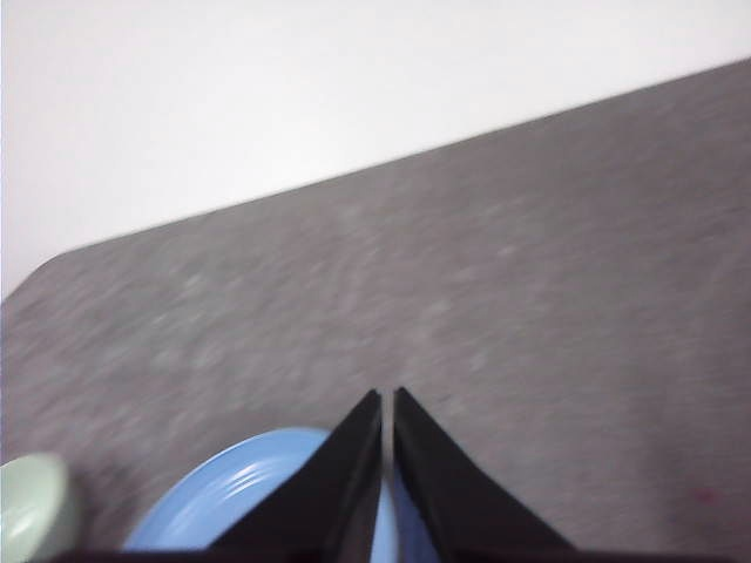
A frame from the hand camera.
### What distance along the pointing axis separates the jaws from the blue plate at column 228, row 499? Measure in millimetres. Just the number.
195

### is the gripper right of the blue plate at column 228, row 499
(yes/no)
yes

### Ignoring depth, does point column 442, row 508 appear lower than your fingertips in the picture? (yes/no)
yes

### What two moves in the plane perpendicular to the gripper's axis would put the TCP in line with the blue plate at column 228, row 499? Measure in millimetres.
left by 113; down by 213

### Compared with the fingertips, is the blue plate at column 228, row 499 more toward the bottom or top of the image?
bottom

